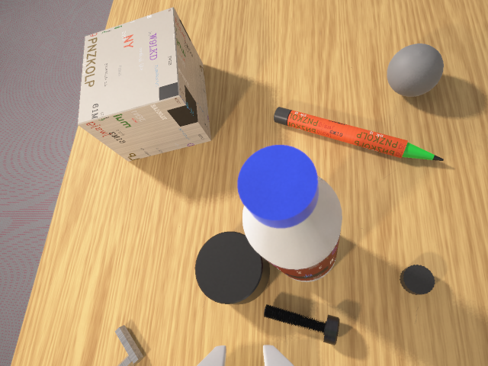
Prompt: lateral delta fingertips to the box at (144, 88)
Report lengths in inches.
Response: 3.3 in left

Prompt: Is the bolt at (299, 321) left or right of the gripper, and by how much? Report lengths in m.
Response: 0.041 m right

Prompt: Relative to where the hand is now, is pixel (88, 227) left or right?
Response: left

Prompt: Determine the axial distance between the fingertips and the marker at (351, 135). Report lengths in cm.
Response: roughly 14.5 cm

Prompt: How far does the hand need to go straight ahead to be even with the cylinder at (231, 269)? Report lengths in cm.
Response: roughly 11.0 cm

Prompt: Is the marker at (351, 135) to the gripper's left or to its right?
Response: right

